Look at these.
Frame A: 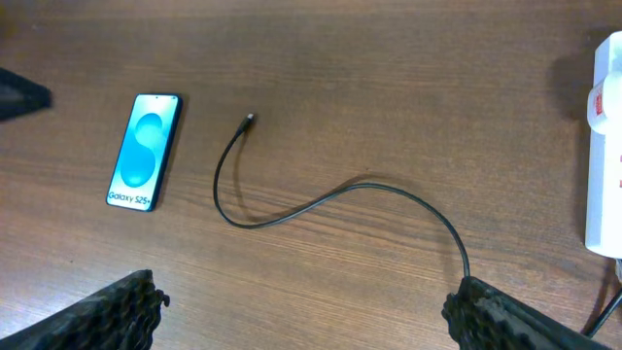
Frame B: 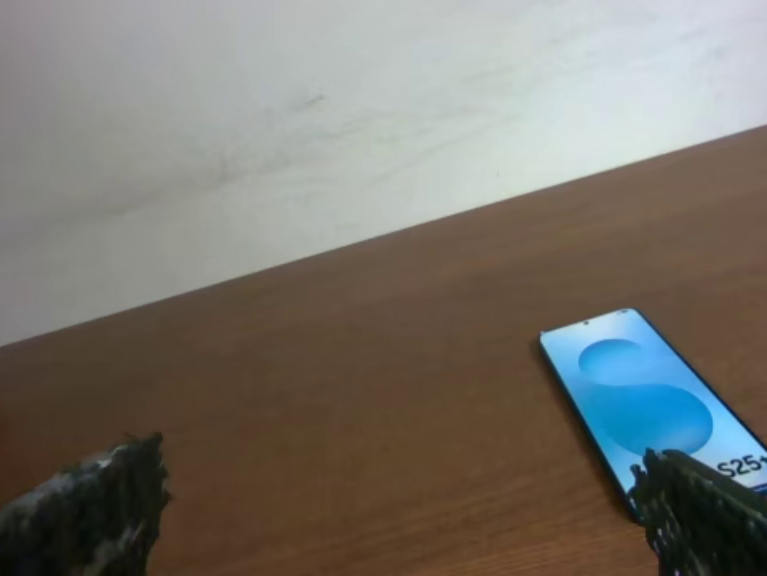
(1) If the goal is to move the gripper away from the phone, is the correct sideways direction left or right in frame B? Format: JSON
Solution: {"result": "left"}
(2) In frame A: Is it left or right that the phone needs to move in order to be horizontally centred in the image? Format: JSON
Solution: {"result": "right"}
